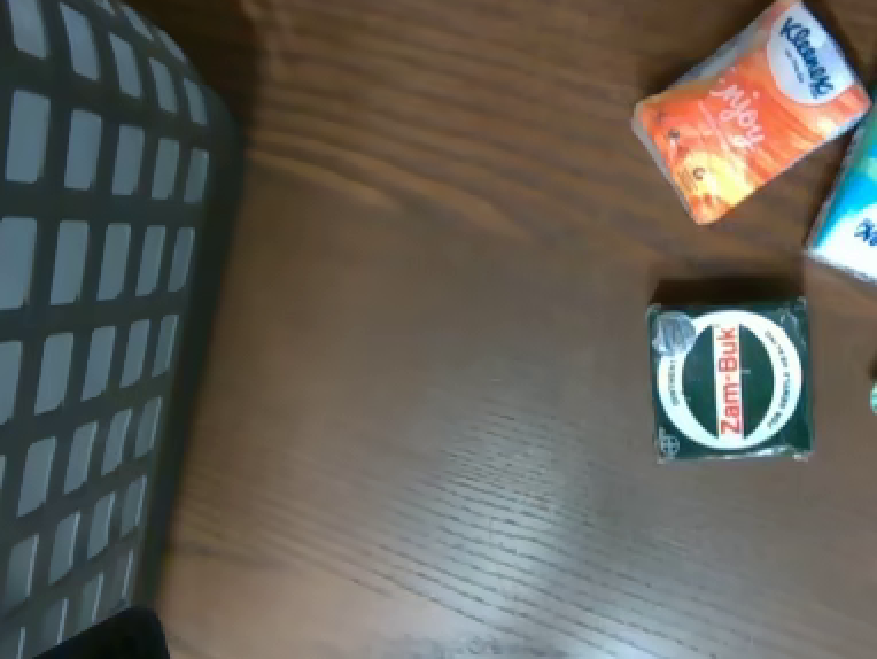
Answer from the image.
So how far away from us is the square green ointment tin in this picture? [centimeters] Roughly 29 cm from the viewpoint.
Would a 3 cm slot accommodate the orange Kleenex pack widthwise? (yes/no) no
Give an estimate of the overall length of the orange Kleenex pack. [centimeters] I'd guess 8 cm.
